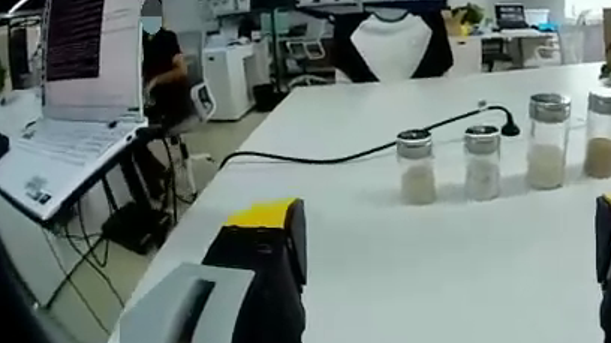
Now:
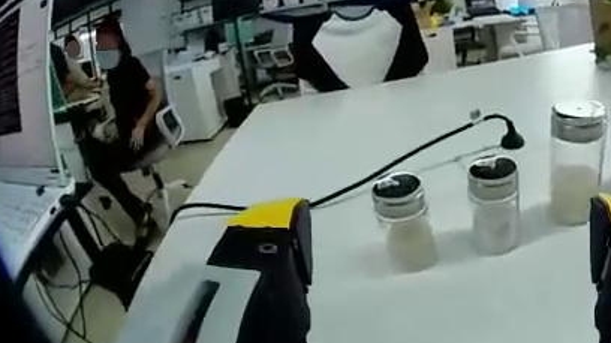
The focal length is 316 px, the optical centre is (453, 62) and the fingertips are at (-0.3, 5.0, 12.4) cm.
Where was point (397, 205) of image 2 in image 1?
[413, 148]
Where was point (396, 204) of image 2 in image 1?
[412, 147]
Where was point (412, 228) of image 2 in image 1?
[421, 172]
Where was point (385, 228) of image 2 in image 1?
[401, 166]
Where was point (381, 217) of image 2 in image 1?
[399, 157]
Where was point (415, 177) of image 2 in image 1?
[426, 132]
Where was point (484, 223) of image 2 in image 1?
[472, 175]
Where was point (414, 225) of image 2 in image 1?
[422, 169]
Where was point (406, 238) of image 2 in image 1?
[415, 176]
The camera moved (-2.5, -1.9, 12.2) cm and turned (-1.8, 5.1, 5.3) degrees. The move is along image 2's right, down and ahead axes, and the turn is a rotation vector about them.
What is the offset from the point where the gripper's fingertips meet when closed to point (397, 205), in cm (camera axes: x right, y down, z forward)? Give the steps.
Same point in image 1: (413, 148)
Lens distortion: too large to triangulate
Depth ≈ 22.6 cm
Right of the camera ≈ -4.3 cm
Down from the camera ≈ 11.2 cm
Offset = (right, down, depth) − fingertips = (-4.3, 11.2, 22.6) − (-0.3, 5.0, 12.4) = (-4.0, 6.2, 10.2) cm
Would the fingertips close on that exact spot? no
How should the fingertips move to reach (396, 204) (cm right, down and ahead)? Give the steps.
Same point in image 1: (412, 147)
Lens distortion: too large to triangulate
Depth ≈ 22.6 cm
Right of the camera ≈ -4.5 cm
Down from the camera ≈ 11.1 cm
Offset = (right, down, depth) − fingertips = (-4.5, 11.1, 22.6) − (-0.3, 5.0, 12.4) = (-4.2, 6.1, 10.2) cm
Would the fingertips close on that exact spot? no
